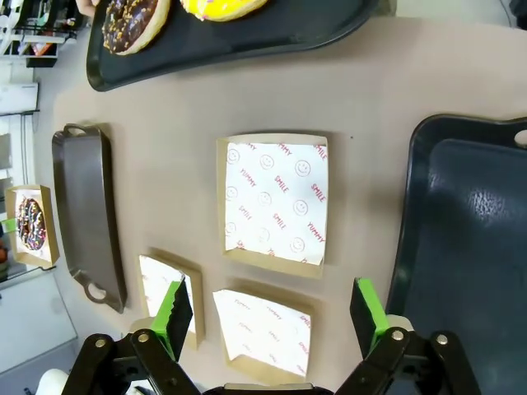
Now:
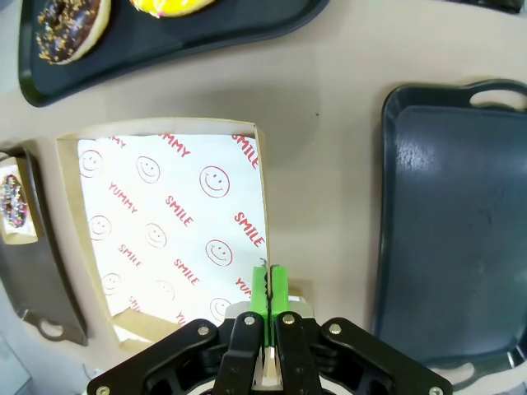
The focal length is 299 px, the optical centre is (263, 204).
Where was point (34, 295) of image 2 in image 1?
[88, 258]
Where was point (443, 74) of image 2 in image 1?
[489, 106]
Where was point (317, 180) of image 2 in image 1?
[343, 203]
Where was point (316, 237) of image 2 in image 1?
[336, 259]
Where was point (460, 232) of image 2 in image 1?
[486, 285]
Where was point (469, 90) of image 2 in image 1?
[512, 127]
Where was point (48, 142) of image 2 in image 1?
[120, 127]
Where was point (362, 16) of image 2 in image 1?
[406, 39]
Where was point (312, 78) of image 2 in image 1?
[350, 100]
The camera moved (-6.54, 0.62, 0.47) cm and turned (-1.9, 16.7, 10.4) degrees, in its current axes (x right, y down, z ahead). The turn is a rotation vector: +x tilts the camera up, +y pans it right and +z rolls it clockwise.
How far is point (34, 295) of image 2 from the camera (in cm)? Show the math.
Same point in image 1: (88, 258)
Lens distortion: too large to triangulate
Depth by eye ≈ 48.9 cm
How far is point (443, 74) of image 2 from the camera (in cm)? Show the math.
Same point in image 1: (489, 106)
Lens distortion: too large to triangulate
Depth by eye ≈ 24.8 cm
